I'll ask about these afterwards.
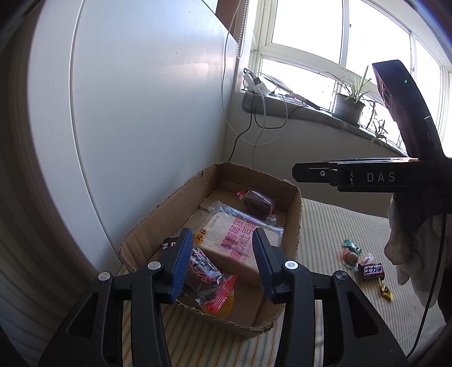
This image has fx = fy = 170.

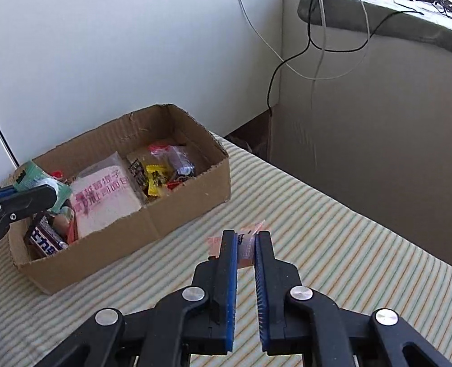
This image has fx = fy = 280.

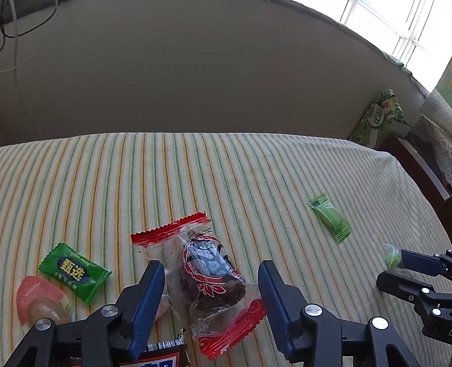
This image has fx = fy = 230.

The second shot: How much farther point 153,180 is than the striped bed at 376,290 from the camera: 3.8 inches.
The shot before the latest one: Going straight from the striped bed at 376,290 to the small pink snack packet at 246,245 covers 7.5 inches.
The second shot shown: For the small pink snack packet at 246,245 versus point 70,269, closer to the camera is the small pink snack packet at 246,245.
